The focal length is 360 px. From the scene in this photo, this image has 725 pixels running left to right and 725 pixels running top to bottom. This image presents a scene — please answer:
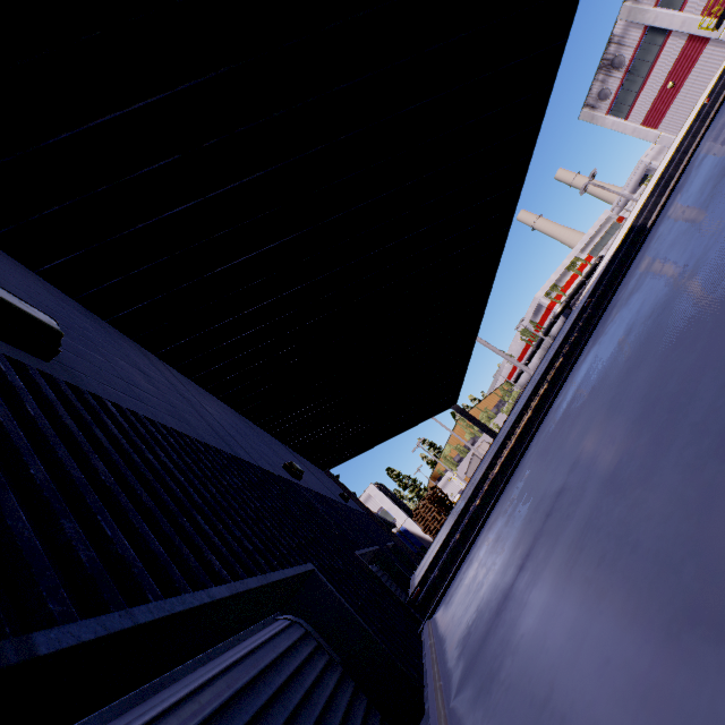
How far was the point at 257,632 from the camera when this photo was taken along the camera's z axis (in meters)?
2.08

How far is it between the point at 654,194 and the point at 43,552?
343 inches

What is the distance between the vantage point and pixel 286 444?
10.9 metres

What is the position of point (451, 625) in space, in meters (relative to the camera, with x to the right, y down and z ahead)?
(0.40, 1.17, 1.61)

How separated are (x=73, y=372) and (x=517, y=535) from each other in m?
2.63

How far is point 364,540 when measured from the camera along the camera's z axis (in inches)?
258

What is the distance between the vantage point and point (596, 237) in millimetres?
61906

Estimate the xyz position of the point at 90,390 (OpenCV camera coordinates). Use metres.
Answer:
(-1.68, 0.17, 2.23)

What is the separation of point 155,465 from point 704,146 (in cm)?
488

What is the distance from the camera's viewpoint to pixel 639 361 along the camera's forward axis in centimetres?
126

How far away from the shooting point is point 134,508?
1505mm

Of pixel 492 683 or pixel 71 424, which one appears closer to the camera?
pixel 492 683

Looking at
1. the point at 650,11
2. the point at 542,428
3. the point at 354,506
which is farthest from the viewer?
the point at 650,11

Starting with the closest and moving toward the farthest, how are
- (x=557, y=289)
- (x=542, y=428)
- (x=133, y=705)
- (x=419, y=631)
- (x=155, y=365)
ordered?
(x=133, y=705), (x=419, y=631), (x=542, y=428), (x=155, y=365), (x=557, y=289)

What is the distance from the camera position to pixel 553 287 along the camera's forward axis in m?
58.8

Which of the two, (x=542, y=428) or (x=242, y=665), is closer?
(x=242, y=665)

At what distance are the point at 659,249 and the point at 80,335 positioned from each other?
436 cm

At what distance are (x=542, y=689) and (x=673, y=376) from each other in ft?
2.53

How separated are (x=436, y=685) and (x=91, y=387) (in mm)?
2409

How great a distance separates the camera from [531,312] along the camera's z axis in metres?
61.5

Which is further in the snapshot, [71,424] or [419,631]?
[419,631]

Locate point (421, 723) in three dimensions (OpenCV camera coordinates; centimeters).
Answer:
(20, 118, 119)

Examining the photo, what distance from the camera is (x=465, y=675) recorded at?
3.54 ft
